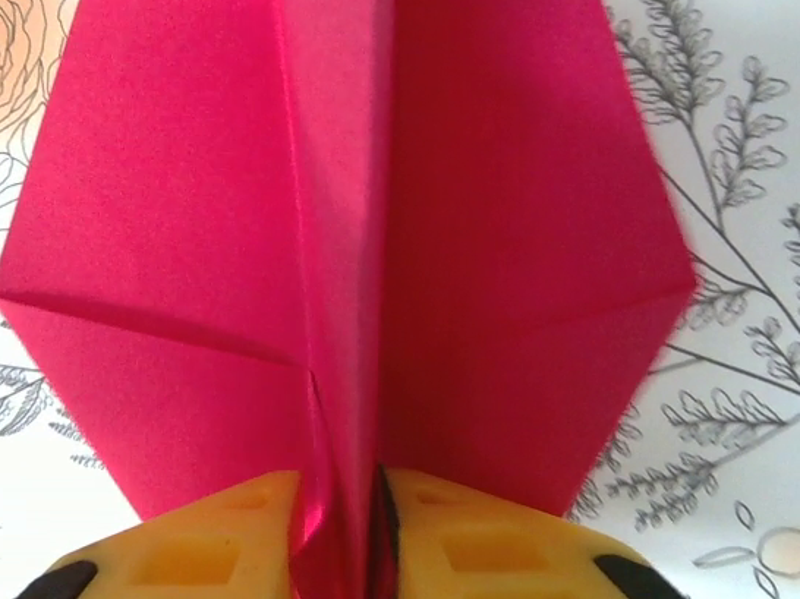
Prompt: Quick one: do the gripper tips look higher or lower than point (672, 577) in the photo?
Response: Higher.

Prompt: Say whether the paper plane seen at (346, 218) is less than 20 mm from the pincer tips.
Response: No.

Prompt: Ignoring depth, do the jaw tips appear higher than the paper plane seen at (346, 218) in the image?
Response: No.

